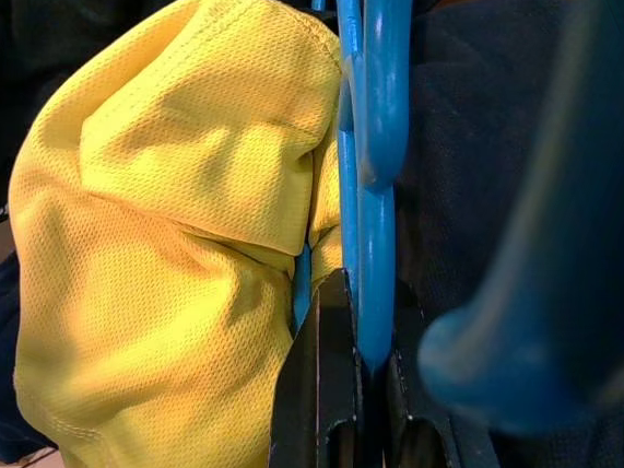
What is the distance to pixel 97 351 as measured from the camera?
0.399 feet

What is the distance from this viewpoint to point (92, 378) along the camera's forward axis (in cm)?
12.1

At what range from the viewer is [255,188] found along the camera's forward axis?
0.117 meters

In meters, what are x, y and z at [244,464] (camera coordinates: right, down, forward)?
(-0.016, 0.055, 0.109)

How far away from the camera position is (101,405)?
118 millimetres

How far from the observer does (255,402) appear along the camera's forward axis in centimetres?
11.0

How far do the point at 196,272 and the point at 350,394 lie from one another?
65 millimetres

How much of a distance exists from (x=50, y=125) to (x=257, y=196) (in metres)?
0.060

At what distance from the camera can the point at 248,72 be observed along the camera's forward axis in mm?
114

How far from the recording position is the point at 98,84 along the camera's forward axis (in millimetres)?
120

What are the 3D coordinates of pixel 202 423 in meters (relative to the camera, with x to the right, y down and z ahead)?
(-0.027, 0.046, 0.109)

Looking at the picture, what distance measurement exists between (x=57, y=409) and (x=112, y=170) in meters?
0.068

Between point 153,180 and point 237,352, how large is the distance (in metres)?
0.047

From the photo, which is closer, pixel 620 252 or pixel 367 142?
pixel 367 142

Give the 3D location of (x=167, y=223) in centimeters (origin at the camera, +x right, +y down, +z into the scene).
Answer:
(-3.9, -0.3, 12.0)

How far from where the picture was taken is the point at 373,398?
0.076 m

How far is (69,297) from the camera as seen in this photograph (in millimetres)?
126

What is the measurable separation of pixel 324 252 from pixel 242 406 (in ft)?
0.145

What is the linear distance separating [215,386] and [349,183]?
0.059m

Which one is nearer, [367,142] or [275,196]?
[367,142]

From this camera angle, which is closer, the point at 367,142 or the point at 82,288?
the point at 367,142
